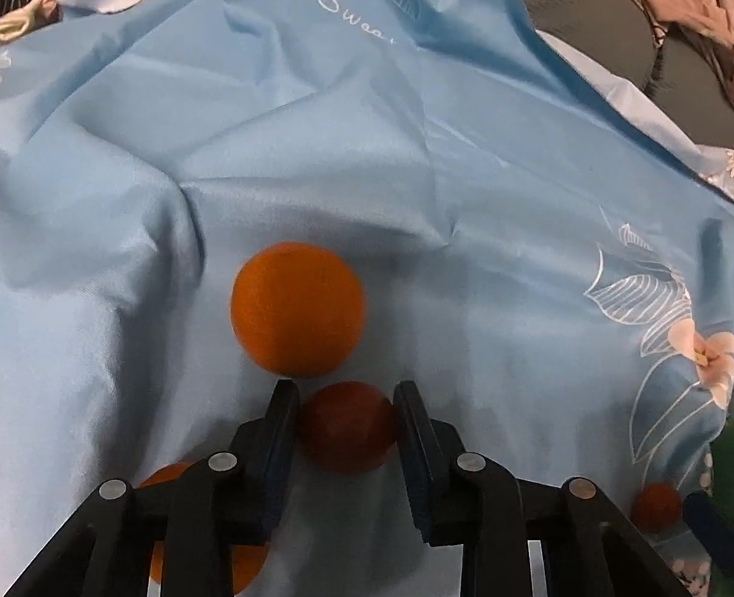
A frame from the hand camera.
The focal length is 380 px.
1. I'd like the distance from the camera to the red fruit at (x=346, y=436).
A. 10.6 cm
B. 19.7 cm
A
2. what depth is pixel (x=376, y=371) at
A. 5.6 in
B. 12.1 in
A
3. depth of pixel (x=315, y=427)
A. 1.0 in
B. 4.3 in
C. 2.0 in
B
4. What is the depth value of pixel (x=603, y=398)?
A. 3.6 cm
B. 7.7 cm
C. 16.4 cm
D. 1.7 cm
C
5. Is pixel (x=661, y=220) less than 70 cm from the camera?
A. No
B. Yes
B
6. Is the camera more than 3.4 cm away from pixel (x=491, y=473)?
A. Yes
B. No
A
